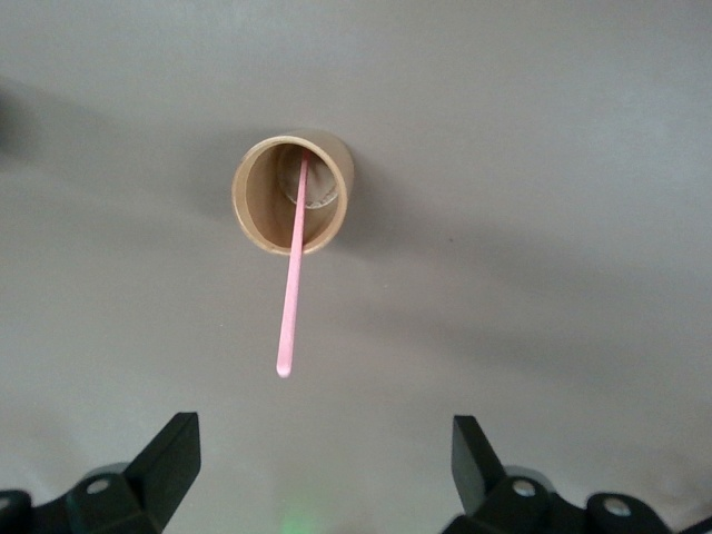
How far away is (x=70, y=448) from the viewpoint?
0.539 meters

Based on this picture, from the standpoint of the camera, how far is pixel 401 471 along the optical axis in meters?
0.541

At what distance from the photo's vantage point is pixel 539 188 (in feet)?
1.350

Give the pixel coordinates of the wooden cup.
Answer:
[293, 207]

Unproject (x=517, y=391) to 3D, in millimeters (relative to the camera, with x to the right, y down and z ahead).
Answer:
(183, 141, 495)

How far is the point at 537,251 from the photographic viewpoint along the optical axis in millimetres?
434

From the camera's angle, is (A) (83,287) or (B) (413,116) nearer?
(B) (413,116)

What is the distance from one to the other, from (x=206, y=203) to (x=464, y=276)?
0.270 m

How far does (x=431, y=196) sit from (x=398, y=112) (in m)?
0.083

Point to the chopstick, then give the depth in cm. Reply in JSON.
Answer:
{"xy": [295, 293], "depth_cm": 28.0}

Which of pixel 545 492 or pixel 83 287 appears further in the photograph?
pixel 83 287

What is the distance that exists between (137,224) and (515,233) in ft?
1.247

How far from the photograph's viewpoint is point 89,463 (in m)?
0.548

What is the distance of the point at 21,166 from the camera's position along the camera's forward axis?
41.4 cm

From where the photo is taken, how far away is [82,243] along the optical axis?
0.441 metres

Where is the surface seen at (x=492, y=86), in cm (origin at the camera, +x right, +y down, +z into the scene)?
(11.8, -16.2, 38.0)

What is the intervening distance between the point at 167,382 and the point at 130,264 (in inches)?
5.82

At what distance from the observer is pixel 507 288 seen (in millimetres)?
449

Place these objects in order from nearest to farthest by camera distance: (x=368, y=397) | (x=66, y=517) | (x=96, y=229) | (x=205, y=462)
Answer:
(x=66, y=517) < (x=96, y=229) < (x=368, y=397) < (x=205, y=462)
